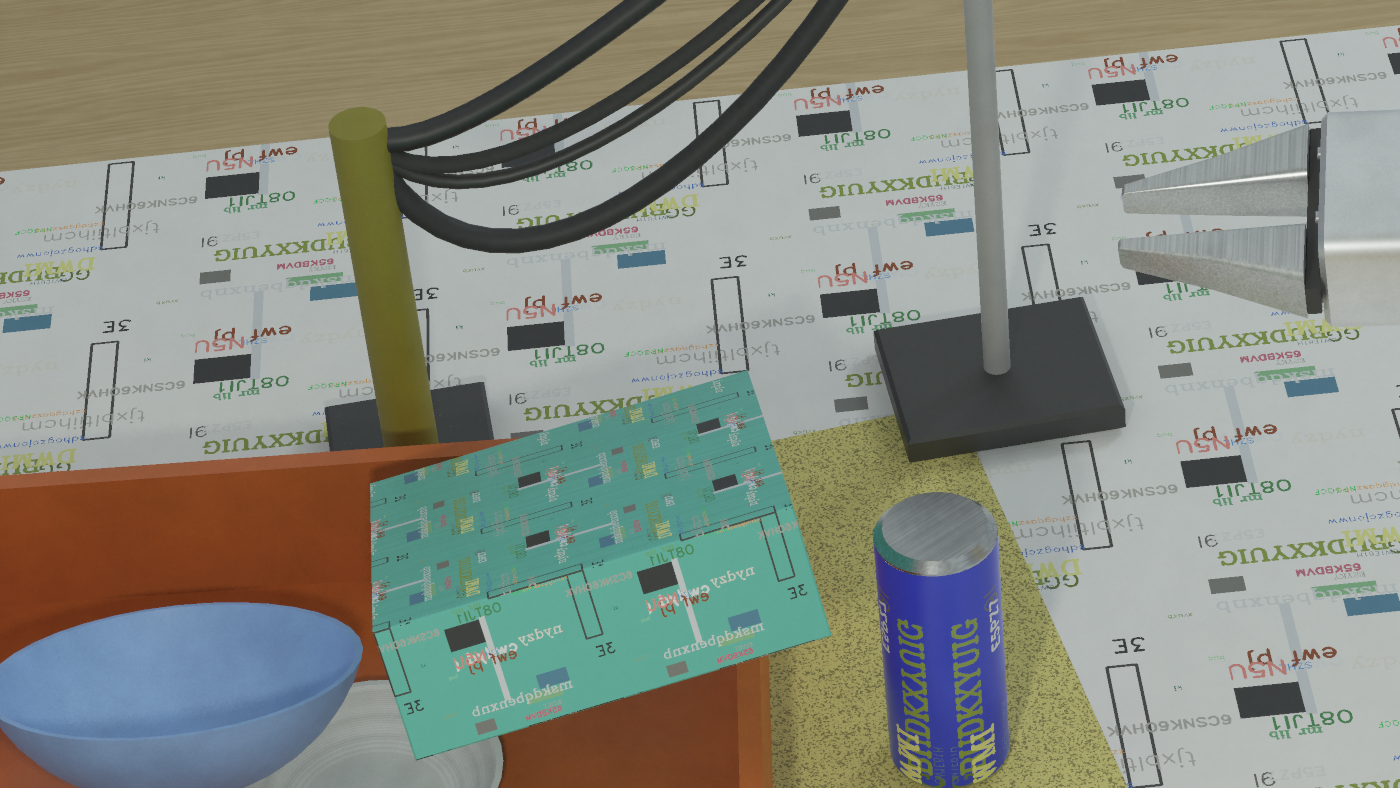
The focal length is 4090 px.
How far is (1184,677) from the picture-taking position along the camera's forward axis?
6.067 feet

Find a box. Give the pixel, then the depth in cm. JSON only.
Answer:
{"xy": [587, 566], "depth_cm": 165.7}

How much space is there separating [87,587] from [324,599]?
114 millimetres

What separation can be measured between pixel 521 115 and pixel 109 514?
1760mm

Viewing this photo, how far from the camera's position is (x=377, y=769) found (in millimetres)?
1837

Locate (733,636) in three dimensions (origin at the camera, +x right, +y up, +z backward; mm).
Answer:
(14, -99, -1669)

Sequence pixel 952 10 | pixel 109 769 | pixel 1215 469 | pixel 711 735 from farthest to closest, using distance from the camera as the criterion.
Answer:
pixel 952 10 > pixel 1215 469 > pixel 711 735 > pixel 109 769

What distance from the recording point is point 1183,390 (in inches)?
79.07

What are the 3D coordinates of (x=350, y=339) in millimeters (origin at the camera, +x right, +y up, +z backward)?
(-179, 28, -2099)

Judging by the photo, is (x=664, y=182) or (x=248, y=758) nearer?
(x=248, y=758)

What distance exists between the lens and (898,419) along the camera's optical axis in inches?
78.59

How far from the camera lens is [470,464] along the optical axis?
1829 mm

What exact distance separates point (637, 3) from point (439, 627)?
338 mm

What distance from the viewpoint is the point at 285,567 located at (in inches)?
76.37

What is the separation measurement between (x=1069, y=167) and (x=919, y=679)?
0.477 m

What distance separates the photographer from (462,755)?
1.831m

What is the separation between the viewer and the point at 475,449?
1.901m

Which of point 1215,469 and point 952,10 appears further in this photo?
point 952,10
